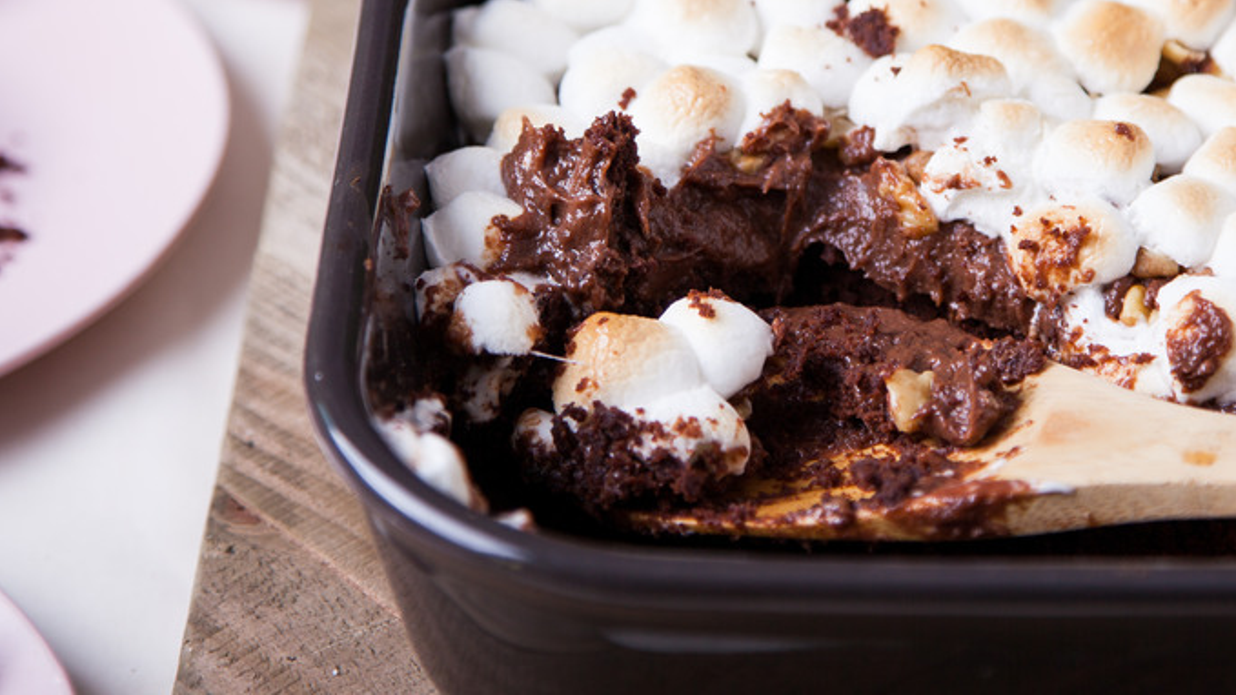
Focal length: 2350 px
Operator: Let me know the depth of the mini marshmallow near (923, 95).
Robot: Estimated at 26.2 cm.
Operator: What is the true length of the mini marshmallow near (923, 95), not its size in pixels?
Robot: Somewhere around 1.9 cm.
